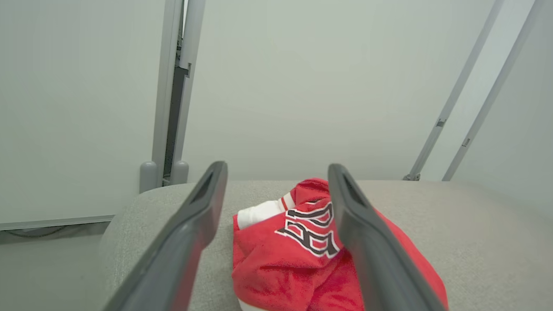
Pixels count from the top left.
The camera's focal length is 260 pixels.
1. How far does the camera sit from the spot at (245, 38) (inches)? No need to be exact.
It's 25 inches away.
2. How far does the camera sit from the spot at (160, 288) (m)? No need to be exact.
0.06 meters or so.
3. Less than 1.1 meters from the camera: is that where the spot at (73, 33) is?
yes
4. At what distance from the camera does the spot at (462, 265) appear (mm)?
Estimated at 368 millimeters.
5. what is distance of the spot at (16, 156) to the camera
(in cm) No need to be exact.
About 52 centimeters from the camera.
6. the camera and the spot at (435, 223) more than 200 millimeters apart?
yes
